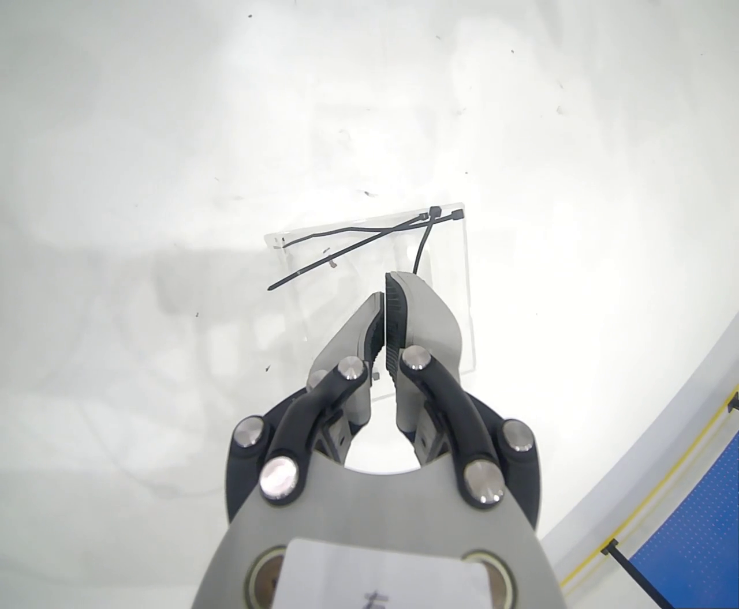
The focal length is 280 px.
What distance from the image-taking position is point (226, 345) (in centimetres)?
16.3

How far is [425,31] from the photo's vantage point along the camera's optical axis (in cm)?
14.7

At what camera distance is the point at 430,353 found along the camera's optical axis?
0.256 ft

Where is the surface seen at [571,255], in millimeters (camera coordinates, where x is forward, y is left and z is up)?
(207, -152, 24)

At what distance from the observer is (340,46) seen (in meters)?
0.140

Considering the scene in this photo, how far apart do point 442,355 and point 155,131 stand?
17.1 cm

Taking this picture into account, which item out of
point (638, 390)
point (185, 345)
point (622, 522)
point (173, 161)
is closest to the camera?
point (173, 161)

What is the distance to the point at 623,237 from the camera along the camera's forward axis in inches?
8.52

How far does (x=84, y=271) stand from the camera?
13.5cm

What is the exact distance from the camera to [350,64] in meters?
0.143

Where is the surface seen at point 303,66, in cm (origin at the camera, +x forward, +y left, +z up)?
(13.8, 3.7, 11.6)

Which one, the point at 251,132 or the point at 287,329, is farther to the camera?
the point at 287,329

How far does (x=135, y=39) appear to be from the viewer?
0.384 feet

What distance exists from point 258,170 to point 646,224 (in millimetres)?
304

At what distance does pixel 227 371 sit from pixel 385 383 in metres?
0.105

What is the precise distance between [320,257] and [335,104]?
8.4cm

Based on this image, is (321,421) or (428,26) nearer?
(321,421)

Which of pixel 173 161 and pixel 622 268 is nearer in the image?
pixel 173 161

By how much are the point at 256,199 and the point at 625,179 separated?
0.270 m

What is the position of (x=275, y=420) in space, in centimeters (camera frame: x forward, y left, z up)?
(7.0, 2.5, -3.5)

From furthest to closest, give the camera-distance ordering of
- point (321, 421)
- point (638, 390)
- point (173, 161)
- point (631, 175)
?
1. point (638, 390)
2. point (631, 175)
3. point (173, 161)
4. point (321, 421)

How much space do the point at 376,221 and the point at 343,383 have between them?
0.117 meters

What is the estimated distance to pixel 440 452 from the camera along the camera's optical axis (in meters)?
0.067
